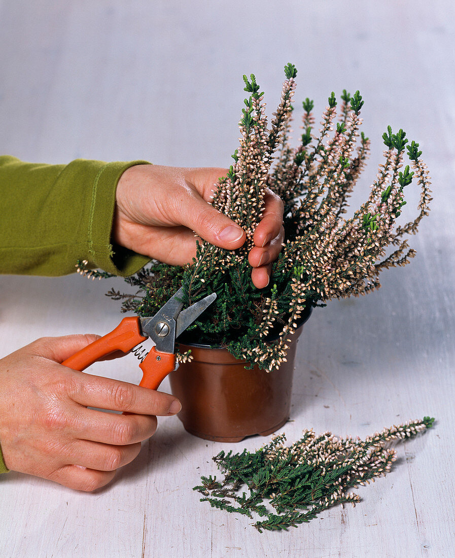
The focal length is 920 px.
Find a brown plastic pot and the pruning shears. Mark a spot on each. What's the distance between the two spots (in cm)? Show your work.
Brown plastic pot: at (232, 393), depth ~ 75.2 cm
Pruning shears: at (143, 331), depth ~ 70.6 cm
Offset across the image ~ 8.6 cm
Depth offset = 75.2 - 70.6 = 4.6 cm
Distance = sqrt(offset across the image**2 + depth offset**2) = sqrt(8.6**2 + 4.6**2) = 9.8 cm
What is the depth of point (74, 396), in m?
0.700
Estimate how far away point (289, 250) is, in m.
0.720
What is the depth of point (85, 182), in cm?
81.8
